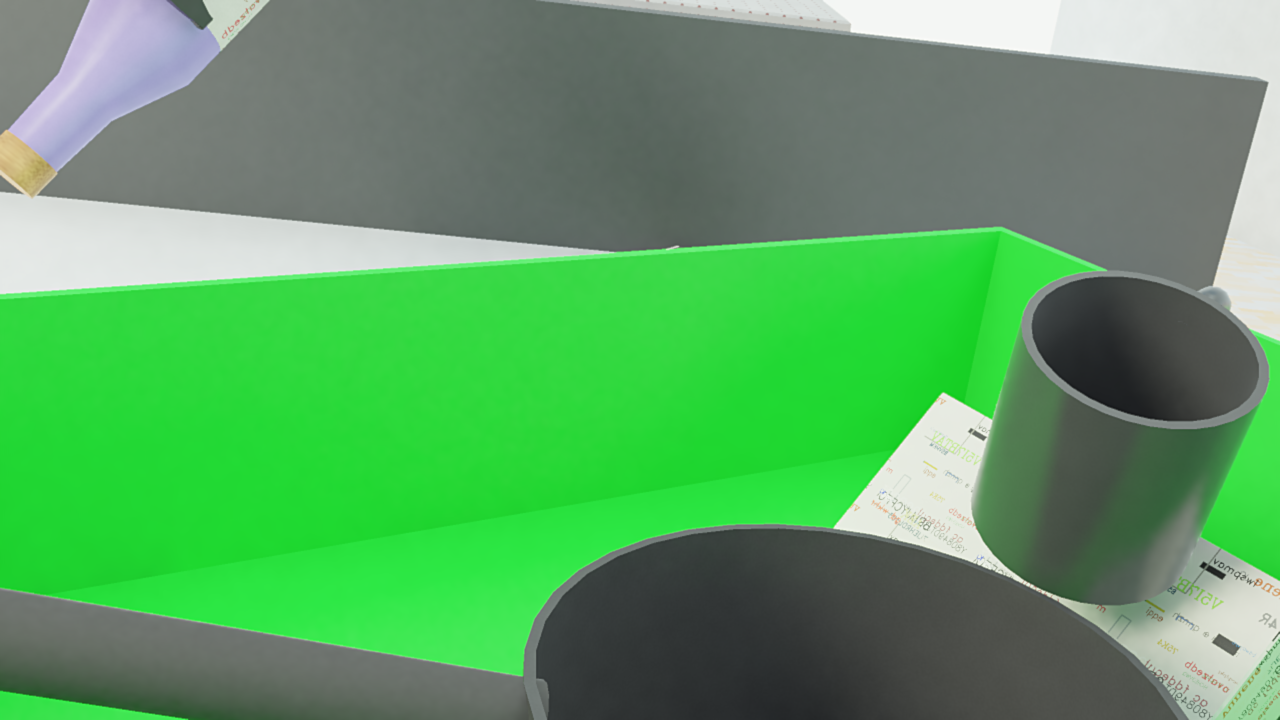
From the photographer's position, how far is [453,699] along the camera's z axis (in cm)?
33.0

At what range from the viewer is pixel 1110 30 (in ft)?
17.028

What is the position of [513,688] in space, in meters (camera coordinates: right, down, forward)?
(-0.030, 0.079, 0.337)

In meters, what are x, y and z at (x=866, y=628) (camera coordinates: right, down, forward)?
(0.071, 0.084, 0.441)

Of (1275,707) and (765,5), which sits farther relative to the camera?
(765,5)

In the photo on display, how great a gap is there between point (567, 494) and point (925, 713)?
0.232 metres

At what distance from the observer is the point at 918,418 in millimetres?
737

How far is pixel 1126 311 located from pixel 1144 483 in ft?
0.231

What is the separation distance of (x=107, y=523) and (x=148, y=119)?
0.521m

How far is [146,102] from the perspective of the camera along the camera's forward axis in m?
0.695

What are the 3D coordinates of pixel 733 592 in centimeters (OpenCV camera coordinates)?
(2.9, 7.2, 43.5)

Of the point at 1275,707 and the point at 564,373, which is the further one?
the point at 564,373

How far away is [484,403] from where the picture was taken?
0.591 metres

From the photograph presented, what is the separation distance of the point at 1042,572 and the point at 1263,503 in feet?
0.685

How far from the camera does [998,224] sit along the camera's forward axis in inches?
40.26

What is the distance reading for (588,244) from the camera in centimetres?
101.6

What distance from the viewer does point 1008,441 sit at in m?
0.439

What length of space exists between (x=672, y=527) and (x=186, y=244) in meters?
0.458

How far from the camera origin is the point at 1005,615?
16.46 inches

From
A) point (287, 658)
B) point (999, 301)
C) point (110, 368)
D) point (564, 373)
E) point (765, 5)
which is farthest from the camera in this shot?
point (765, 5)

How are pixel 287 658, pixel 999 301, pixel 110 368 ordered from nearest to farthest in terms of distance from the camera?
pixel 287 658 → pixel 110 368 → pixel 999 301

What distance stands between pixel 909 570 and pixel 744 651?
0.058 metres

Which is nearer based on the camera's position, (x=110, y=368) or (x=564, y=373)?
(x=110, y=368)
